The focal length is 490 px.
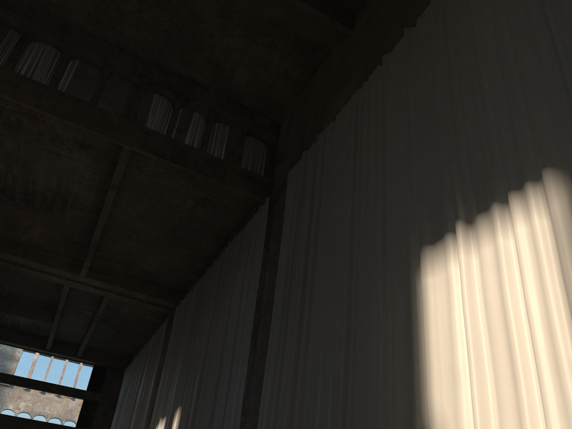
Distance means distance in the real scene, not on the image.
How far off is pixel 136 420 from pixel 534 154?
16762 millimetres

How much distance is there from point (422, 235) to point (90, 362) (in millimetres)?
22618

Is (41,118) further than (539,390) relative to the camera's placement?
Yes

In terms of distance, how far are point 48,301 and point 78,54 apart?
11.7 metres

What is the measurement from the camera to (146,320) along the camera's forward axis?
20475 millimetres

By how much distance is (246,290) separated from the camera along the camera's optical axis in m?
11.0

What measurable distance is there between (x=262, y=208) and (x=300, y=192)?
2285 millimetres

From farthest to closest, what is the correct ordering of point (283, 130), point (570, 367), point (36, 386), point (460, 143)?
point (36, 386)
point (283, 130)
point (460, 143)
point (570, 367)

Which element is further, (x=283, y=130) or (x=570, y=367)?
(x=283, y=130)

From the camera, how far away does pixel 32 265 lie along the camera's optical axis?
16.3 m

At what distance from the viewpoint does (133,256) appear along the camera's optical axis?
642 inches

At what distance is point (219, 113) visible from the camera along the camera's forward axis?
13.1m

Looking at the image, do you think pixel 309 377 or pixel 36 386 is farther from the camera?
pixel 36 386

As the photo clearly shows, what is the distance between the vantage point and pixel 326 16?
1109 centimetres

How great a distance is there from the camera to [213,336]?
1214 centimetres

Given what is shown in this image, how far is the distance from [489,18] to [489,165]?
2.19m

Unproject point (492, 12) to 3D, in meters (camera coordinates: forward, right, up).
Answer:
(6.29, 2.48, 2.40)

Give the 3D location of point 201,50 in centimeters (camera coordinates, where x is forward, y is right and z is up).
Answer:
(1249, -202, 389)

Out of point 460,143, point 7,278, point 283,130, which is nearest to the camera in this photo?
point 460,143

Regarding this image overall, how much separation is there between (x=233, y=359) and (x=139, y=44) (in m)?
7.85

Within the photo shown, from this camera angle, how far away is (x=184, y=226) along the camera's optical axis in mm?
14599

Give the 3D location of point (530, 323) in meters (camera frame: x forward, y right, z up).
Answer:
(4.00, 2.02, -0.90)

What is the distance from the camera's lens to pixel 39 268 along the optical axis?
16.4 m
